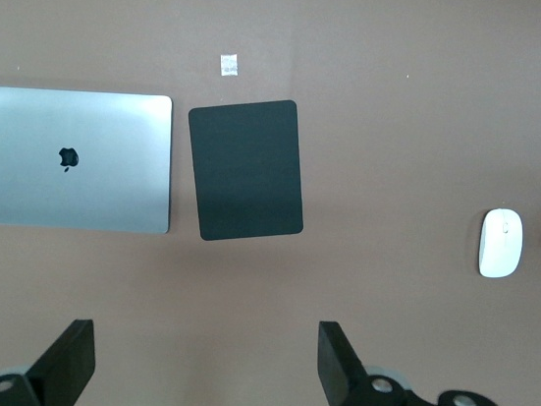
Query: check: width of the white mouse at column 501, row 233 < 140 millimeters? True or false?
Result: true
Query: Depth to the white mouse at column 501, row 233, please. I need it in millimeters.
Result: 583 millimeters
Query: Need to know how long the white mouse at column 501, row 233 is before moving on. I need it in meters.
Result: 0.111 meters
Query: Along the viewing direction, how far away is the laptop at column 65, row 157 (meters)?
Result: 0.575 meters
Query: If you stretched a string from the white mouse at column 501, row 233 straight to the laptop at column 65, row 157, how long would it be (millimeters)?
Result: 679 millimeters
